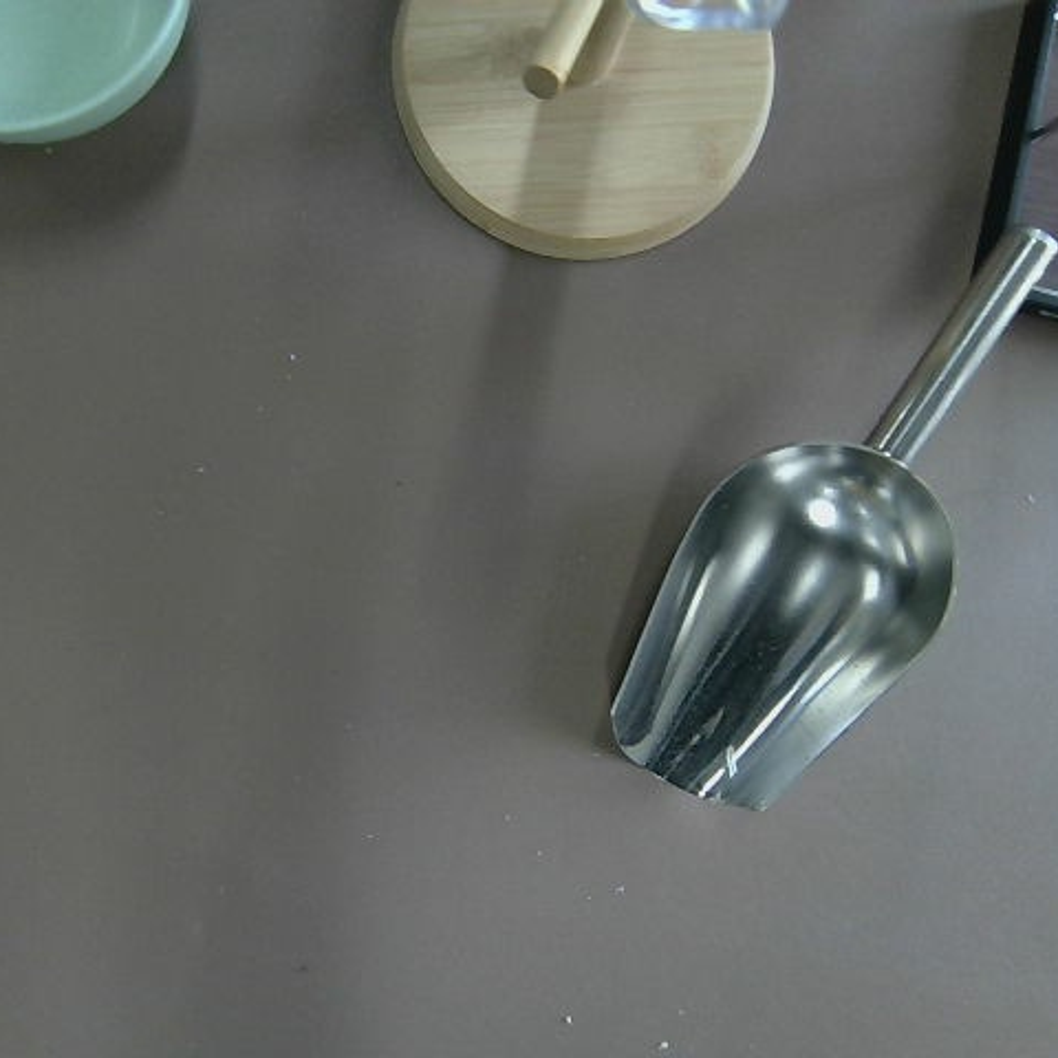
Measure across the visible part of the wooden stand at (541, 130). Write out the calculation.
Actual size: about 14.0 cm
Edge pixels: (404, 130), (763, 130)
Size in the image = 763 - 404 = 359 px
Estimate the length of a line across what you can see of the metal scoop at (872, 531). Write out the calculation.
Actual size: about 8.3 cm
Edge pixels: (787, 446), (946, 605)
Size in the image = sqrt((946 - 787)^2 + (605 - 446)^2) = 225 px
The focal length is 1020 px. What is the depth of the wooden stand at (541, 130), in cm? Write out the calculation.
Depth = focal length * actual size / size in the image = 1020 * 14.0 / 359 = 39.8 cm
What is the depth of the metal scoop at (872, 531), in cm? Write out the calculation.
Depth = focal length * actual size / size in the image = 1020 * 8.3 / 225 = 37.6 cm
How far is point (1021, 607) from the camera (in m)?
0.412
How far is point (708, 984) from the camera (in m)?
0.405
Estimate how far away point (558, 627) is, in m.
0.404
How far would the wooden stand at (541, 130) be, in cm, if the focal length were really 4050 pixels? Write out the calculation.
Depth = focal length * actual size / size in the image = 4050 * 14.0 / 359 = 157.9 cm
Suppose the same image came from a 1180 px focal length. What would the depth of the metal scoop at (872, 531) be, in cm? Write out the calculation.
Depth = focal length * actual size / size in the image = 1180 * 8.3 / 225 = 43.5 cm
